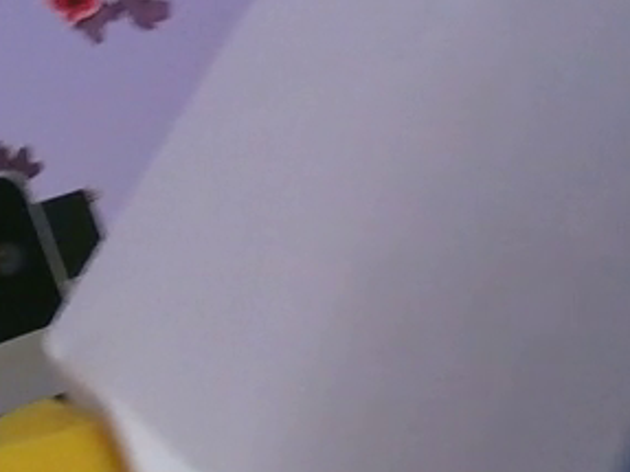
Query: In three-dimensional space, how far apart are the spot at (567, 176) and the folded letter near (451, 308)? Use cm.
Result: ~1.8 centimetres
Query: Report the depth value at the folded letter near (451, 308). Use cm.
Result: ~8.9 centimetres
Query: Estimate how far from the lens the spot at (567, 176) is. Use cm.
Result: ~8.4 centimetres
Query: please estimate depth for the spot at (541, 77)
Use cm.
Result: ~9.3 centimetres
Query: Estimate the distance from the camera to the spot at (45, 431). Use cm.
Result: ~14.6 centimetres
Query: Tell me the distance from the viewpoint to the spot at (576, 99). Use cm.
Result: ~8.8 centimetres
